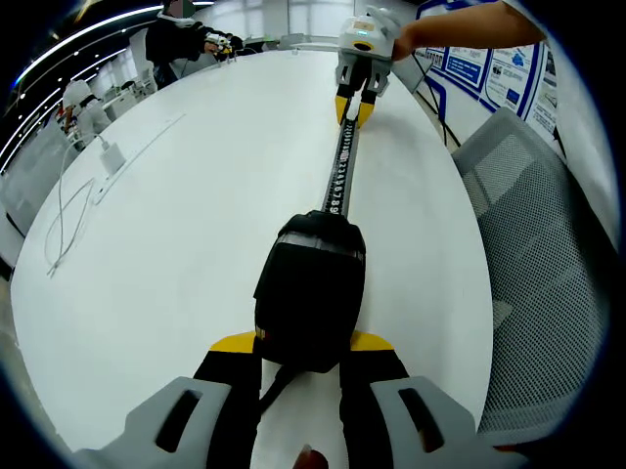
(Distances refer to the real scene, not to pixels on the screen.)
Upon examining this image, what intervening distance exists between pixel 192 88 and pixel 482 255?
0.95 m

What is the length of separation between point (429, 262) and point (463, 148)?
0.846 feet

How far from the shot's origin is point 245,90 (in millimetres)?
443

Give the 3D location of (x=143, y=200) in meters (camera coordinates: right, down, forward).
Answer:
(-0.223, -0.049, 0.214)

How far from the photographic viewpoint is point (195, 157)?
0.850ft

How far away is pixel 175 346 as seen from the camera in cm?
12.7

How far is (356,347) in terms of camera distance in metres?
0.09

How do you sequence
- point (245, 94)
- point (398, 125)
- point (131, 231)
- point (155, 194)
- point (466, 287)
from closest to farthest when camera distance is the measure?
point (466, 287)
point (131, 231)
point (155, 194)
point (398, 125)
point (245, 94)

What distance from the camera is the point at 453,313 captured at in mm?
145

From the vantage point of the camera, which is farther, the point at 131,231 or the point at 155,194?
the point at 155,194

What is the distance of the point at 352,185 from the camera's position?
0.744 feet

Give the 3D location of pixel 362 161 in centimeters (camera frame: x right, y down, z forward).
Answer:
(7.2, -9.9, 25.2)

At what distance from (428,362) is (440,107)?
11.637 ft

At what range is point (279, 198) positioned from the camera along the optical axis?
21.2 cm

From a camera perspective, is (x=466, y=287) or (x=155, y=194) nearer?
(x=466, y=287)

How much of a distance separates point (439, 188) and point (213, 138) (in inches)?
13.84

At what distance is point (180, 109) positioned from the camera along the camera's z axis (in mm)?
401

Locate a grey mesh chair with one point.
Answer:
[548, 243]
